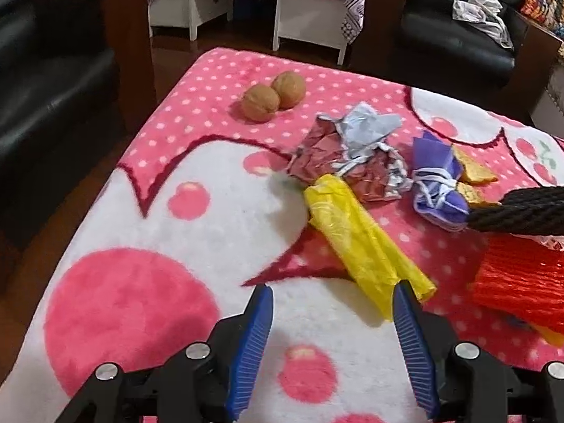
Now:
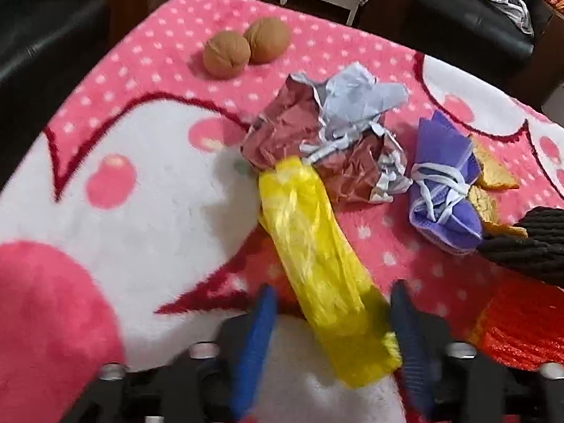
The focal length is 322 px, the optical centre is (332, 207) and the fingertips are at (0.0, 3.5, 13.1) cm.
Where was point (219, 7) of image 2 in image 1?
[242, 64]
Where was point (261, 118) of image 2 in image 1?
[301, 147]
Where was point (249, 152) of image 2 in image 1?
[297, 171]
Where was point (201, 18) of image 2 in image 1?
[230, 74]
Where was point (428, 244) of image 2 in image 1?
[431, 225]
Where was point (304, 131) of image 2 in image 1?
[333, 154]
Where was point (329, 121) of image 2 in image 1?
[349, 146]
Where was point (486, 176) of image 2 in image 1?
[470, 174]
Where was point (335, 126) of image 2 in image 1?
[353, 149]
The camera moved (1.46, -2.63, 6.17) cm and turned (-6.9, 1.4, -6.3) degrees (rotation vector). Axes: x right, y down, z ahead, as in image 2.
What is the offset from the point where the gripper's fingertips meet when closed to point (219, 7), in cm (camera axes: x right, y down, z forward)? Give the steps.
In image 1: (242, 64)
Lens distortion: too large to triangulate
Depth by eye ≈ 23.3 cm
Right of the camera ≈ -10.1 cm
Down from the camera ≈ -17.8 cm
Offset = (right, down, depth) - fingertips = (-10.1, -17.8, 23.3) - (0.0, 3.5, 13.1) = (-10.1, -21.3, 10.2) cm
Is that point where the fingertips would close? no
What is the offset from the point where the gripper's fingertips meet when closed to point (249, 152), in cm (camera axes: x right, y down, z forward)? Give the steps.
In image 1: (297, 171)
Lens distortion: small
With the camera's turn undone = (297, 171) rotated by (6.9, -1.4, 6.3) degrees = (295, 127)
Disparity in x = 295 - 249 = 46 px
Pixels from centre = 295 - 332 = -37 px
Depth = (focal length × move right - pixels from centre × move ahead) / disparity = (322 × 1.46 - (-37) × 6.17) / 46 = (470.12 - (-228.29)) / 46 = 698.41 / 46 = 15.2 cm
Right of the camera ≈ -4.1 cm
Down from the camera ≈ -2.7 cm
Offset = (right, down, depth) - fingertips = (-4.1, -2.7, 15.2) - (0.0, 3.5, 13.1) = (-4.1, -6.2, 2.1) cm
Is that point where the fingertips would close? no
